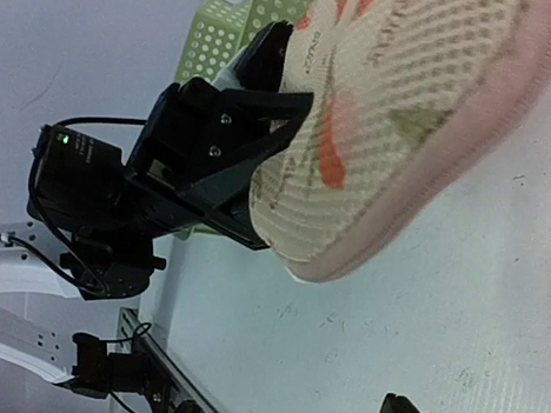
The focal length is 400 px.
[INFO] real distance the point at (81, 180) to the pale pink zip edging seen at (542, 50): 253 millimeters
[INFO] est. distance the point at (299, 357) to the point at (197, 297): 238 millimeters
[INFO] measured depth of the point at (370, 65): 92 millimeters
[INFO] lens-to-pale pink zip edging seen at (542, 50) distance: 58 millimeters
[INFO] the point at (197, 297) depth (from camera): 517 millimeters
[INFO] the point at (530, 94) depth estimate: 61 millimeters
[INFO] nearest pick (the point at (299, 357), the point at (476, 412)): the point at (476, 412)
